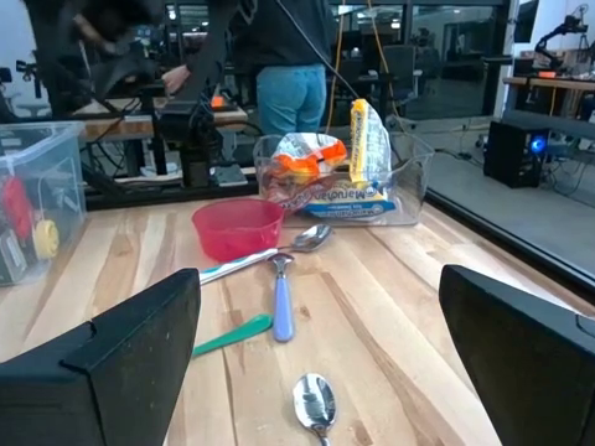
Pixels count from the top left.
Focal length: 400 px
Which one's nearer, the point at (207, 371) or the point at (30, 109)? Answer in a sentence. Comparing how far the point at (207, 371) and the point at (30, 109) are from the camera, the nearer is the point at (207, 371).
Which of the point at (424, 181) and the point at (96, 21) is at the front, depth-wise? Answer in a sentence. Measured from the camera, the closer of the point at (424, 181) and the point at (96, 21) is the point at (96, 21).
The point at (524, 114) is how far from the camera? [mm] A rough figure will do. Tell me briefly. The point at (524, 114) is at a depth of 3338 mm.
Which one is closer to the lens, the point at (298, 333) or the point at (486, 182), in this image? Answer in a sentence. Of the point at (298, 333) and the point at (486, 182), the shallower in depth is the point at (298, 333).
